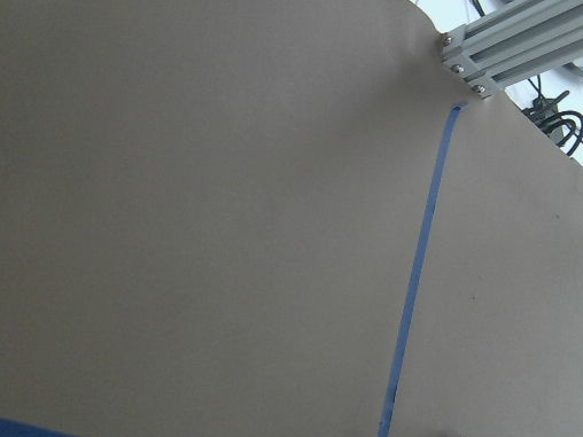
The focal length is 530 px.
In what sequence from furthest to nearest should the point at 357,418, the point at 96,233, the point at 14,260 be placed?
1. the point at 357,418
2. the point at 96,233
3. the point at 14,260

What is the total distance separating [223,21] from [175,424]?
0.826 feet

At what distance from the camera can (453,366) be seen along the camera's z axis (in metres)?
0.428

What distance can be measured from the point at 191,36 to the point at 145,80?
4.6cm

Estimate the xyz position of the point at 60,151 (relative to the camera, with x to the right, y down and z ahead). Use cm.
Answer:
(-12.1, -3.5, 28.5)

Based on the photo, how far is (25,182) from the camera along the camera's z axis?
0.273 metres

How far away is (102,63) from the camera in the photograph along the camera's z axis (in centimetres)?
30.6

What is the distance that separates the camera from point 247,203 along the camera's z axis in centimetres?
34.3

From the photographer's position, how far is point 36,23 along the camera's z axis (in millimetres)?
289

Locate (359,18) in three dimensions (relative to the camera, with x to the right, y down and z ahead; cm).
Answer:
(5.5, -15.9, 42.8)

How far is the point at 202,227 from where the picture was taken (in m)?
0.323

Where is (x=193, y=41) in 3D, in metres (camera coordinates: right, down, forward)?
(-0.061, -0.111, 0.340)

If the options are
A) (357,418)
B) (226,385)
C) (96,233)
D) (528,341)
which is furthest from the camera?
(528,341)

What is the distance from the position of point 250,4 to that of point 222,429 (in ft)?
0.906

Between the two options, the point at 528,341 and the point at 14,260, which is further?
the point at 528,341

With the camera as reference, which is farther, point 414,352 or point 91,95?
point 414,352

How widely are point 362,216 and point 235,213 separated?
0.345ft

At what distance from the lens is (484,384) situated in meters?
0.446

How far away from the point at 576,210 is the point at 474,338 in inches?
9.36

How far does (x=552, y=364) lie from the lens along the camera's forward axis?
0.504 m

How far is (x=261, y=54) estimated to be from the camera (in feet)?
1.208

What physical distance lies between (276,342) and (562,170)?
41.3 centimetres
